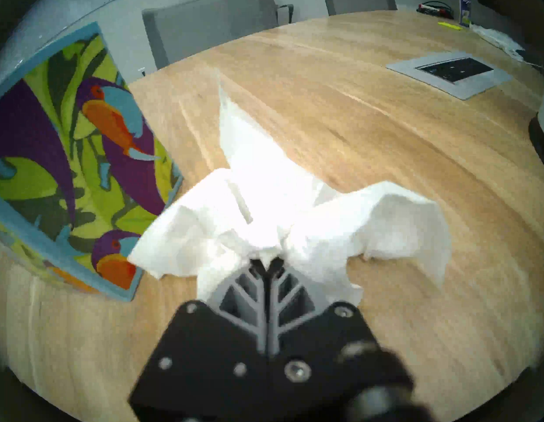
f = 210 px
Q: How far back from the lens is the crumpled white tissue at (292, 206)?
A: Around 4.8 inches.
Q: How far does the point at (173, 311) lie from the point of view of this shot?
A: Around 4.4 inches.
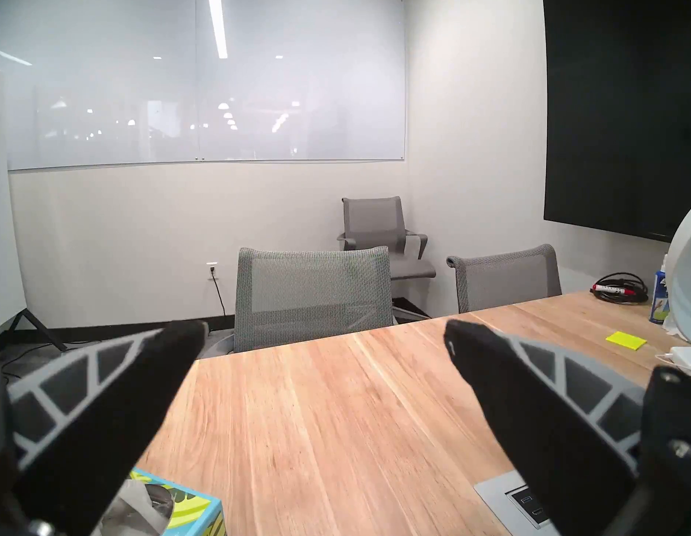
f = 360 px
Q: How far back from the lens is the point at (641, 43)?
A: Around 32.6 inches.
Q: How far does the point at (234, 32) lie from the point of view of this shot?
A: Around 81.1 inches.
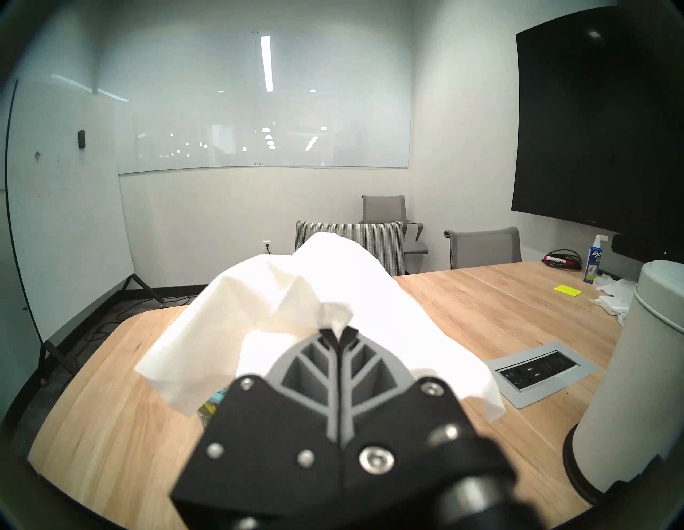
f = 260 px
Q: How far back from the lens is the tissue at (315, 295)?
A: Around 4.1 inches.
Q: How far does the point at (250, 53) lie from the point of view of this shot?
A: Around 76.9 inches.
